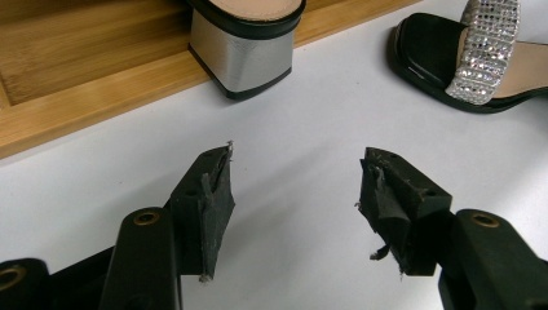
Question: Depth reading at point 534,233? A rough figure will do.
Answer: about 18 cm

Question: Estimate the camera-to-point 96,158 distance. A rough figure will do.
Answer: about 15 cm

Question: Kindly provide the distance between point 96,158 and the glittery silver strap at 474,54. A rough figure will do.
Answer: about 25 cm

